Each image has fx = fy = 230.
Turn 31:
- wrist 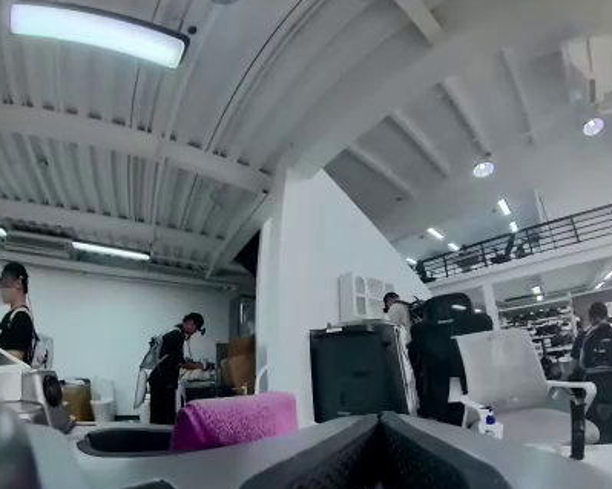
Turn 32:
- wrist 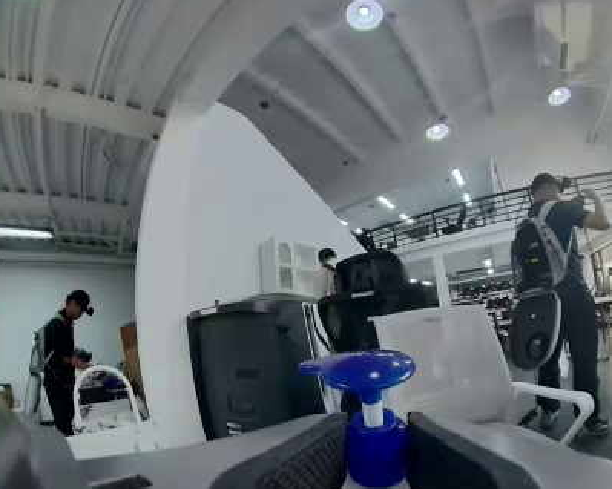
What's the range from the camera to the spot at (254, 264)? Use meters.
2.65 metres

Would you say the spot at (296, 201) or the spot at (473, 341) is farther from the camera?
The spot at (296, 201)

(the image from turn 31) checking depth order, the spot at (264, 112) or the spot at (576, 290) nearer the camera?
The spot at (264, 112)

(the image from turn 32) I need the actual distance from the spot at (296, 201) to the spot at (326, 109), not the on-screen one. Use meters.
3.46 metres

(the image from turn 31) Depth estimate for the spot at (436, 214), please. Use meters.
6.16 metres

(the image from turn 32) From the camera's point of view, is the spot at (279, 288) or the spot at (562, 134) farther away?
The spot at (562, 134)

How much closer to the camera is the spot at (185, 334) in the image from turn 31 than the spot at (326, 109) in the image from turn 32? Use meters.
3.54 metres

